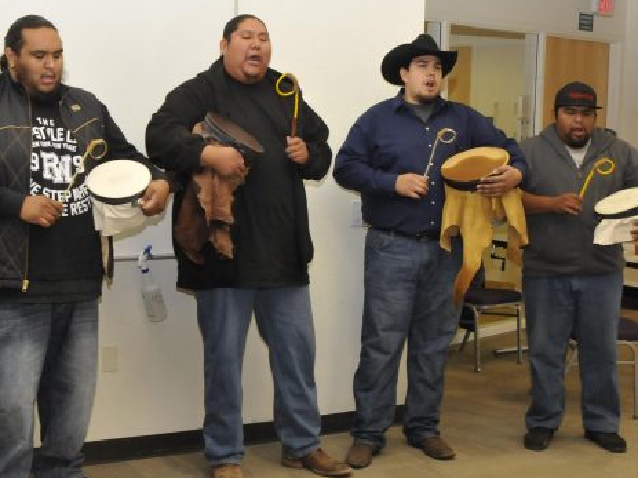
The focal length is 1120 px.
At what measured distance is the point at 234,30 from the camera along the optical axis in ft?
13.6

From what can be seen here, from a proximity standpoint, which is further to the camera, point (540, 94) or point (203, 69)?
point (540, 94)

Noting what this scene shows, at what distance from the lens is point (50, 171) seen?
3.72 m

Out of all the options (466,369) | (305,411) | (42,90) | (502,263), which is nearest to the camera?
(42,90)

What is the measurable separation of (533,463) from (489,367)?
1.93m

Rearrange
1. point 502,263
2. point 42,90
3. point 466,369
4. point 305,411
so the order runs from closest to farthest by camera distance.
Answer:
point 42,90, point 305,411, point 466,369, point 502,263

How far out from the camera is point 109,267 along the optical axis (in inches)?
153

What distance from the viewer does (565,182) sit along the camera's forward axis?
4791 mm

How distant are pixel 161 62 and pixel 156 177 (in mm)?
707

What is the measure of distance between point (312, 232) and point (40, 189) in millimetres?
1502

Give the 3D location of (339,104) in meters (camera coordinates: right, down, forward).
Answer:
(0.09, -0.60, 4.93)

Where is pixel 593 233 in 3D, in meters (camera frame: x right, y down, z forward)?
(1.17, -0.02, 4.79)

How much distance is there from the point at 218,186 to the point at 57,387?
0.90 metres

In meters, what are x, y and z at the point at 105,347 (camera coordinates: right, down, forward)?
(-0.86, 0.44, 4.49)

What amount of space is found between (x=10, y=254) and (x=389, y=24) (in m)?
2.15

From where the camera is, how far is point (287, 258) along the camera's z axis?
4216 millimetres

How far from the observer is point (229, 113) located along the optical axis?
13.7ft

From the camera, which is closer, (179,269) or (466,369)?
(179,269)

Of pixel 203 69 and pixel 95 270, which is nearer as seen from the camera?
pixel 95 270

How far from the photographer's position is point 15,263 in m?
3.64

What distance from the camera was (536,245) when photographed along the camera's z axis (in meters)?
4.83

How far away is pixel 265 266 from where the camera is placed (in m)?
4.16

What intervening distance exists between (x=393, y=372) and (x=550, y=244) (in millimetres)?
873
